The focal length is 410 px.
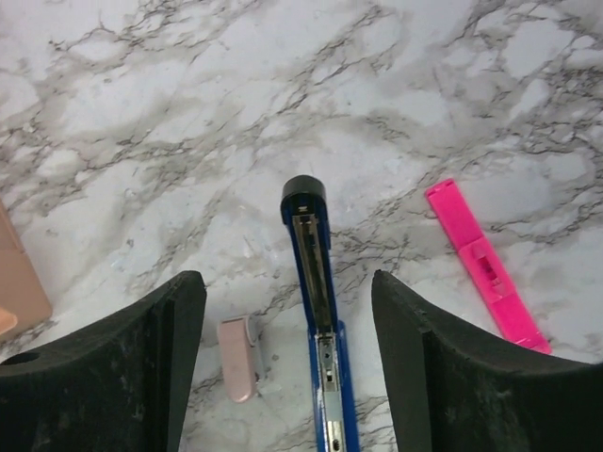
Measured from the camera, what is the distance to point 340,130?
352 mm

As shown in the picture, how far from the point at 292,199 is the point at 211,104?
17.5cm

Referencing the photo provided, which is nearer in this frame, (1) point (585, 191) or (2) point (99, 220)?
(1) point (585, 191)

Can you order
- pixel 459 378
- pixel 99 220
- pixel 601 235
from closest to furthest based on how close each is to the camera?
1. pixel 459 378
2. pixel 601 235
3. pixel 99 220

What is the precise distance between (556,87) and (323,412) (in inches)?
12.83

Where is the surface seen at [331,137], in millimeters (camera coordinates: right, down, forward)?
(25, -77, 353)

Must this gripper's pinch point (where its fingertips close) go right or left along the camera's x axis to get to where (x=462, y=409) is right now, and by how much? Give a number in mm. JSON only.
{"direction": "right", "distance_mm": 32}

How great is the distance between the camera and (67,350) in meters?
0.077

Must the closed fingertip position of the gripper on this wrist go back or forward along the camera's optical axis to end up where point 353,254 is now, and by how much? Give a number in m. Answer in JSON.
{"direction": "forward", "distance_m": 0.200}

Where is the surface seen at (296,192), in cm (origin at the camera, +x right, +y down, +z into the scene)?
(-0.3, -1.9, 23.5)

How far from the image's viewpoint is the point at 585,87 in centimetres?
33.1

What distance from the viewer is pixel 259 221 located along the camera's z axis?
35.8cm

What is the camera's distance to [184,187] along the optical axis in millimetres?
366

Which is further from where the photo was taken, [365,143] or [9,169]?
[9,169]

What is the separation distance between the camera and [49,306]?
376 mm

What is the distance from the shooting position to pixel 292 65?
14.09 inches

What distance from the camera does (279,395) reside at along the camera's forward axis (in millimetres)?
353

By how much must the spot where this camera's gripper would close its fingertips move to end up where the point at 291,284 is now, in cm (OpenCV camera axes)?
(-0.3, 3.1, 20.5)

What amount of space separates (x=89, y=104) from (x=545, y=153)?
15.85 inches

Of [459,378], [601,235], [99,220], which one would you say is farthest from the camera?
[99,220]

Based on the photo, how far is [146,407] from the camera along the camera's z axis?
0.094 meters

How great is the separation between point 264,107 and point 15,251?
26.2 cm

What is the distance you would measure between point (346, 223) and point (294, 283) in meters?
0.068

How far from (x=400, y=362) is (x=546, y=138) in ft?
1.004

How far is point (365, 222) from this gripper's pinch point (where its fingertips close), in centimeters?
20.9

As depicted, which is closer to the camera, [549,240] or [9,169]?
[549,240]

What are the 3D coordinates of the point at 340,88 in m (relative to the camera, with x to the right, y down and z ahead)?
(0.034, -0.118, 0.353)
